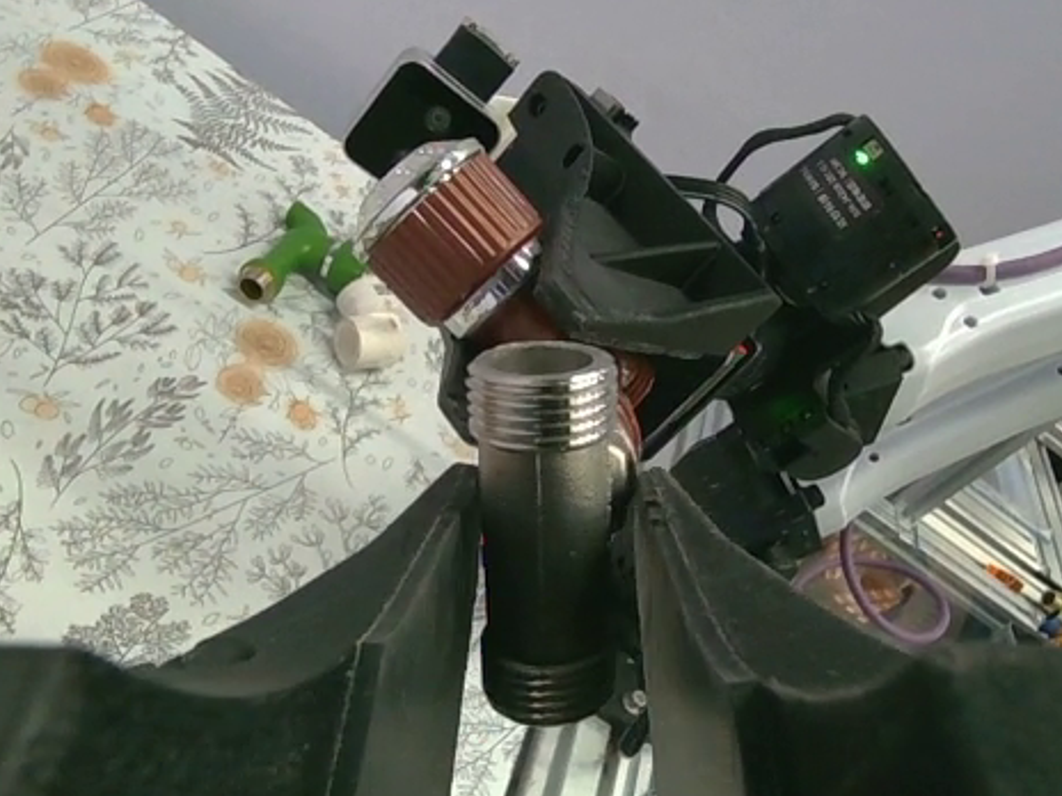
In reality, the dark threaded tube at (541, 394) is 0.017m wide.
The object referred to as the dark threaded tube at (541, 394) is roughly 0.054m long.
The estimated distance from the green faucet at (307, 250) to the dark threaded tube at (541, 394) is 0.513m.
The distance between the lens and the dark threaded tube at (541, 394) is 0.117m.
